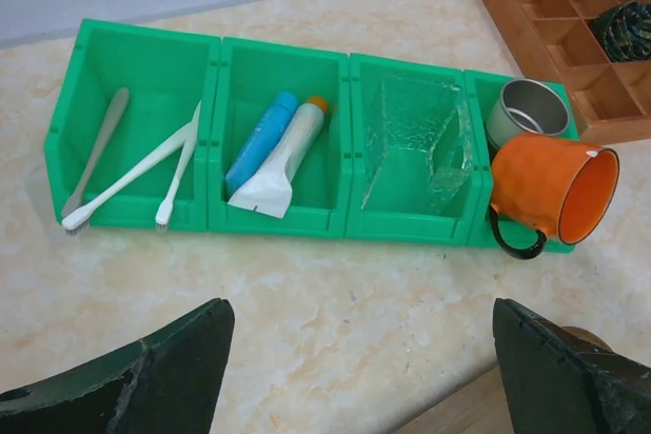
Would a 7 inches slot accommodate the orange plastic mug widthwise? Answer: Yes
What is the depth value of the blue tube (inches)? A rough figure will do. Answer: 17 inches
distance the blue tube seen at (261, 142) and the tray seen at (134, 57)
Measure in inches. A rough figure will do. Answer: 6 inches
